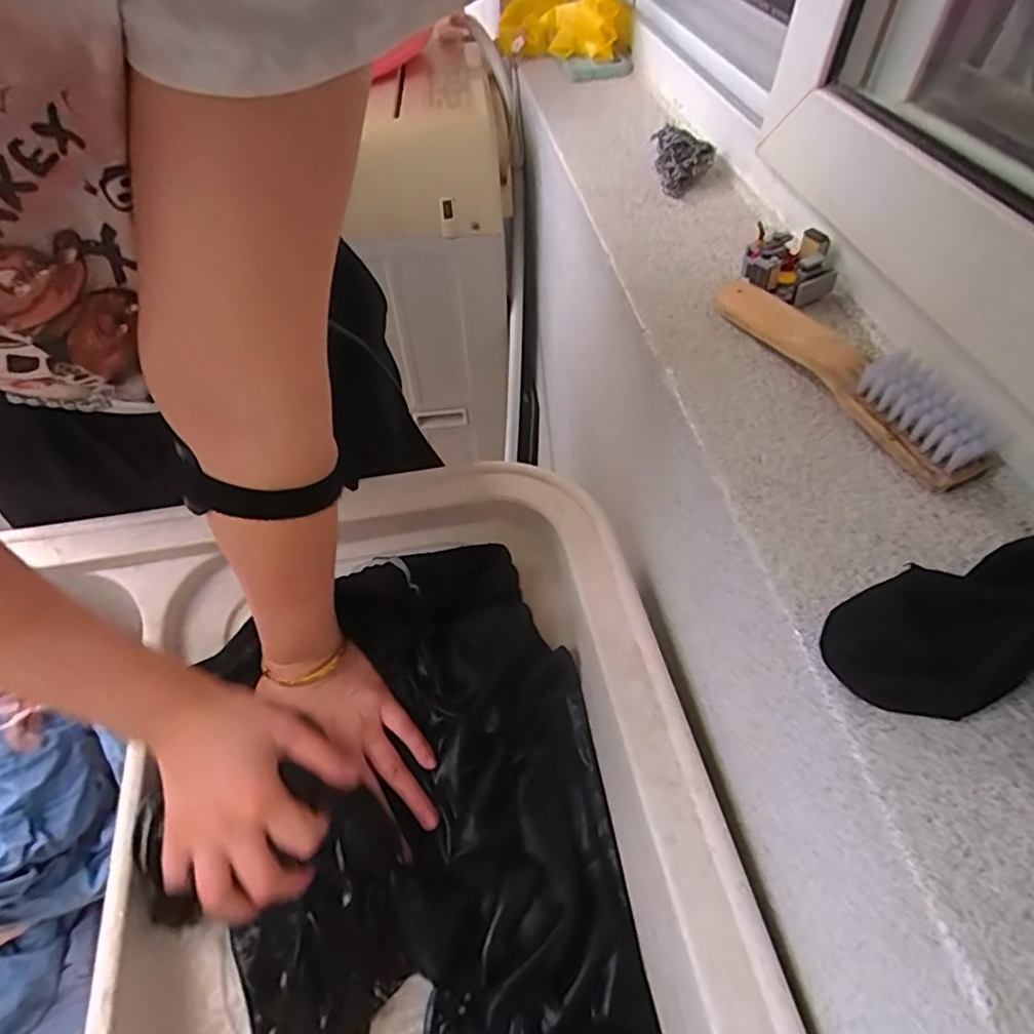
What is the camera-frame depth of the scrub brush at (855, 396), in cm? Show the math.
Edge pixels: (740, 279), (977, 478)
Physical size across the line of sight ≈ 18.6 cm
Size in pixels = √((977 - 740)² + (478 - 279)²) = 309 px
Focal length ≈ 600 px
Depth = focal length × physical size / size in pixels = 600 × 18.6 / 309 = 36.1 cm
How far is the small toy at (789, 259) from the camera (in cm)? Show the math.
Edge pixels: (740, 272), (837, 272)
Physical size across the line of sight ≈ 6.8 cm
Size in pixels = 837 - 740 = 97 px
Depth = focal length × physical size / size in pixels = 600 × 6.8 / 97 = 42.1 cm
